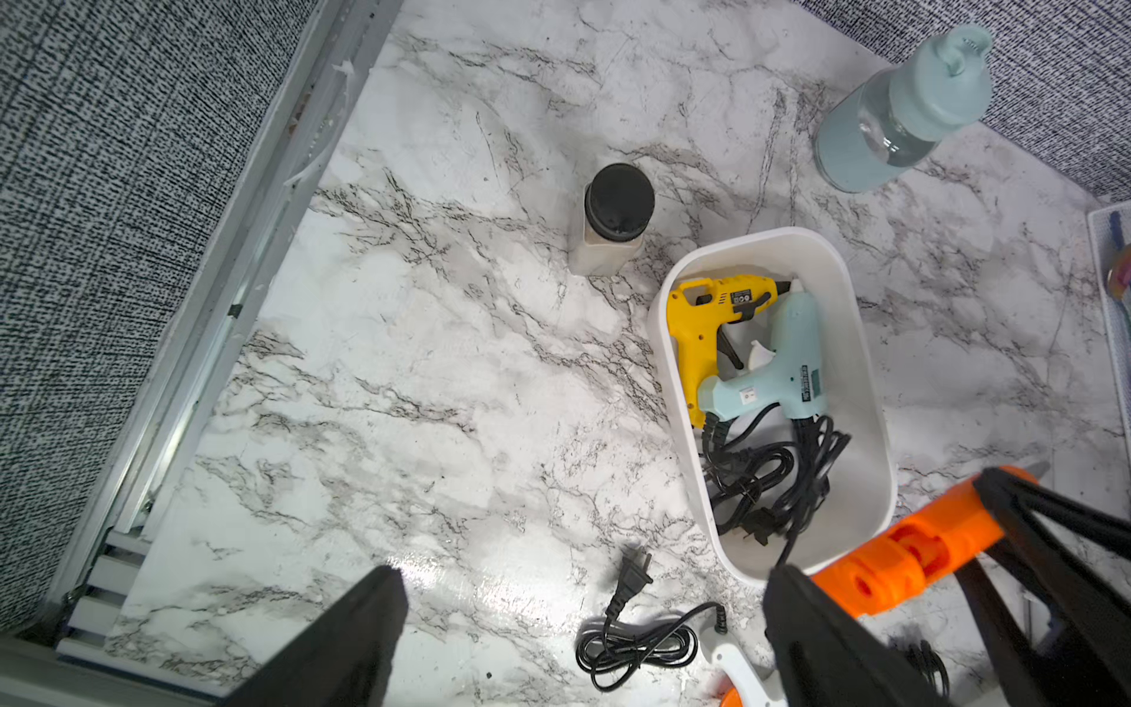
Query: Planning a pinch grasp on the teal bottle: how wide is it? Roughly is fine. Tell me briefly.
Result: For the teal bottle, the width is 68 millimetres.
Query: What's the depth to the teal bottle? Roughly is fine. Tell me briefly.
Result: Looking through the camera, the teal bottle is about 284 millimetres away.
